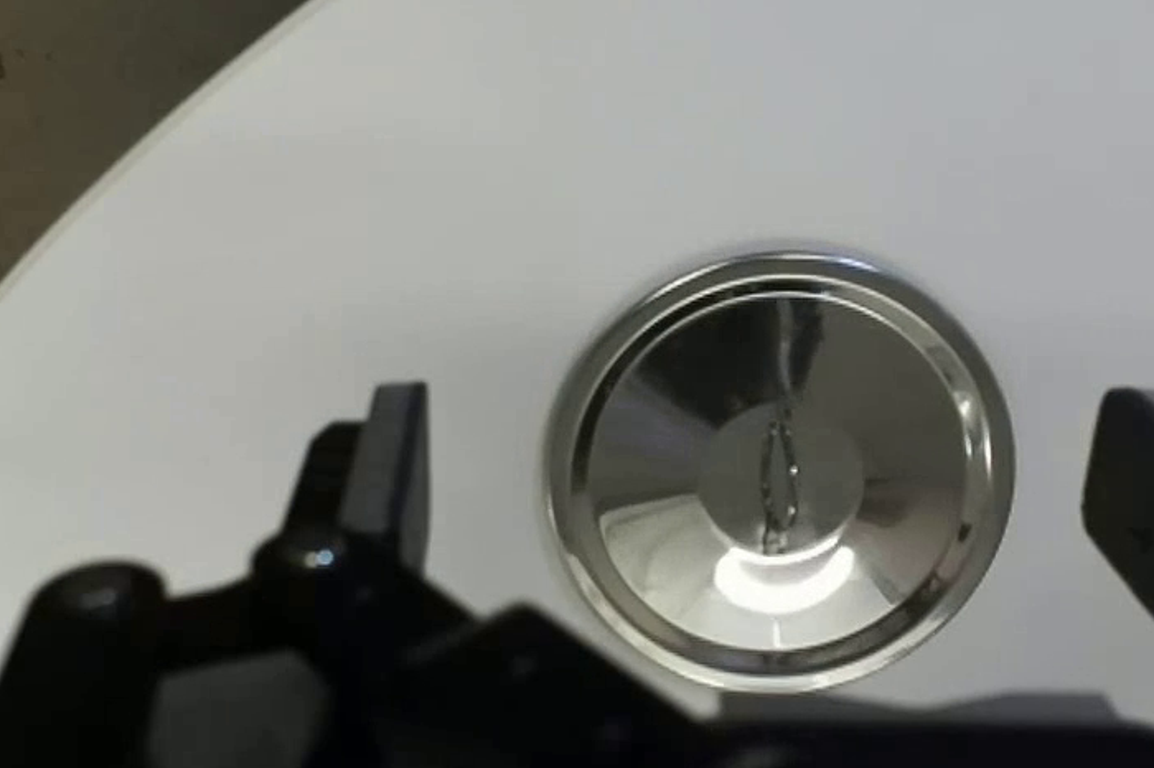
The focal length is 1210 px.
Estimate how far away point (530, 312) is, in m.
0.27
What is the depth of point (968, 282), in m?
0.26
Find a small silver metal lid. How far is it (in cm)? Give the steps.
Position in the image: (778, 427)
Opposite edges: (546, 472), (1011, 472)
Size in pixels = 1011 - 546 = 465 px
Real size ≈ 10.4 cm
Distance = focal length * real size / size in pixels = 1210 * 10.4 / 465 = 27.1 cm
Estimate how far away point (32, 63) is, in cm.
105.4
